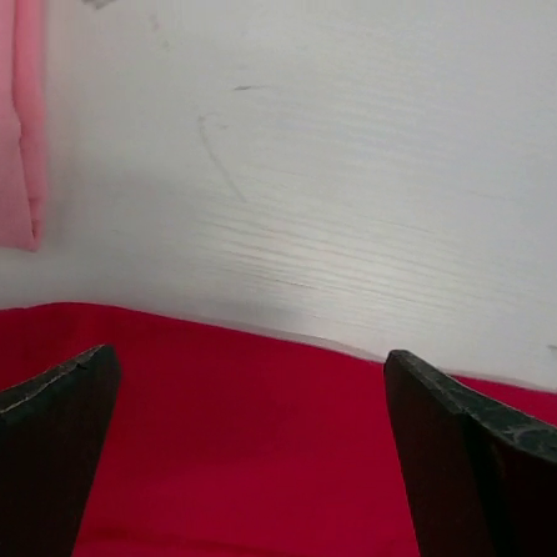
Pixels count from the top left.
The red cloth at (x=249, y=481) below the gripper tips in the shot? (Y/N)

Y

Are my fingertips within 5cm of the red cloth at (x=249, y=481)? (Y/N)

N

